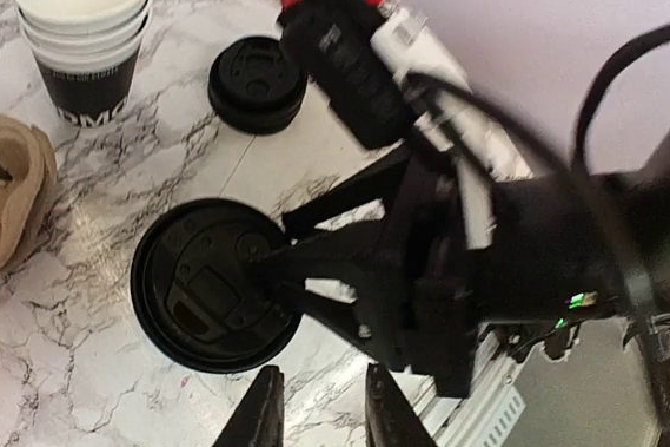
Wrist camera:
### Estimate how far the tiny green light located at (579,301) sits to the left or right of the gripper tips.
Approximately 8.5 centimetres right.

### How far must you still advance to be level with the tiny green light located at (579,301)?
The tiny green light located at (579,301): 1.9 centimetres.

